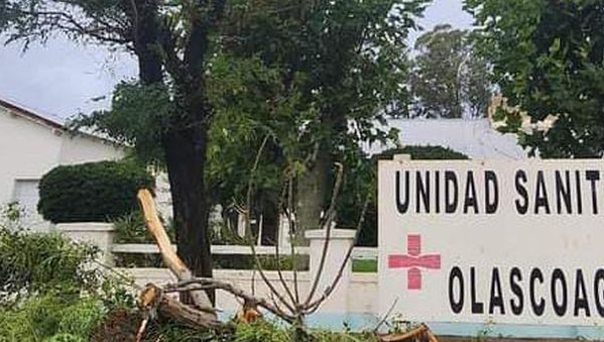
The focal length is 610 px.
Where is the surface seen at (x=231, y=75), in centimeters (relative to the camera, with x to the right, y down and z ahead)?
(-87, -121, 778)

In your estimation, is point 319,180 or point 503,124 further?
point 319,180

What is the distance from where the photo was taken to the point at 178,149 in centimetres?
690

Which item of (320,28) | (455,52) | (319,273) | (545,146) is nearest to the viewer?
(319,273)

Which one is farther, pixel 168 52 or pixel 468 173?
pixel 168 52

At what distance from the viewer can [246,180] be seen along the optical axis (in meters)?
11.4

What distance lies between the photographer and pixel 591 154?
7430mm

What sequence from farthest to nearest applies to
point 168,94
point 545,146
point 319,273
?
point 545,146 → point 168,94 → point 319,273

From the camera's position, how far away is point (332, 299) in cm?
655

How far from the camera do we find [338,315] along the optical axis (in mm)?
6535

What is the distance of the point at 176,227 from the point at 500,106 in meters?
4.57

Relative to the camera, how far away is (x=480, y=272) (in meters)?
4.17

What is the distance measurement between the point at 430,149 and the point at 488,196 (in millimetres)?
8421

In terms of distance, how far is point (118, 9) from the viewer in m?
6.88

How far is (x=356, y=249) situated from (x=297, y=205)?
3.58 m

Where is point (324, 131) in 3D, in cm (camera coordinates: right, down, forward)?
(37, -63, 977)

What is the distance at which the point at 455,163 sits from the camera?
4478mm

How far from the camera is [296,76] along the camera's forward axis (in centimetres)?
989

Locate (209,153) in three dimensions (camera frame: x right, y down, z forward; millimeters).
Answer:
(-1624, -306, 11034)

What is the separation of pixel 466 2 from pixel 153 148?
180 inches

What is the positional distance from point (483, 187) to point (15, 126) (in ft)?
48.6

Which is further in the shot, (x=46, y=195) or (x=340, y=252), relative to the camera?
(x=46, y=195)

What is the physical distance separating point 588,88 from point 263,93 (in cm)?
498
